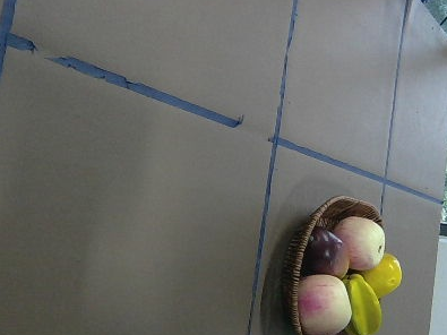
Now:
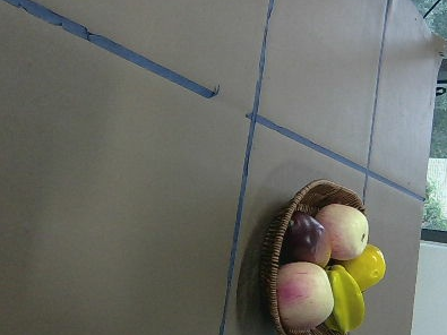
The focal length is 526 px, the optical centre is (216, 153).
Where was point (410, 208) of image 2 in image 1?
[428, 213]
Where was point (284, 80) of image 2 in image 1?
[304, 103]
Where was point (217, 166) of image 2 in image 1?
[242, 190]
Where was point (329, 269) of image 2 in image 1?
[348, 279]
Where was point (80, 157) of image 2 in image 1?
[122, 193]
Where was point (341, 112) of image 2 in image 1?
[358, 127]
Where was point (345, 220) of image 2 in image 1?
[363, 232]
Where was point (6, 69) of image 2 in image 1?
[59, 122]
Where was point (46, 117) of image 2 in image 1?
[93, 160]
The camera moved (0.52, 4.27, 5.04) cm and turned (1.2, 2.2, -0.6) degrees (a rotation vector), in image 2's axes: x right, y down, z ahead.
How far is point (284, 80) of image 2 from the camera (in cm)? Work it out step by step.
Match in image 1: (304, 103)
Lens distortion: small
Corrected for the turn = (304, 103) rotated by (-1.2, -2.2, 0.6) degrees = (284, 115)
Shift in y = 115 - 80 = 35 px
Pixels from centre = 115 - 153 = -38 px
Depth = (focal length * move down - pixels from centre * move ahead) / shift = (526 * 4.27 - (-38) * 5.04) / 35 = (2246.02 - (-191.52)) / 35 = 2437.54 / 35 = 69.6 cm
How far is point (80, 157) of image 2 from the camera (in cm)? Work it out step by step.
Match in image 1: (122, 193)
Lens distortion: small
Corrected for the turn = (122, 193) rotated by (-1.2, -2.2, 0.6) degrees = (100, 203)
Shift in y = 203 - 157 = 46 px
Pixels from centre = 203 - 153 = 50 px
Depth = (focal length * move down - pixels from centre * move ahead) / shift = (526 * 4.27 - 50 * 5.04) / 46 = (2246.02 - 252) / 46 = 1994.02 / 46 = 43.3 cm
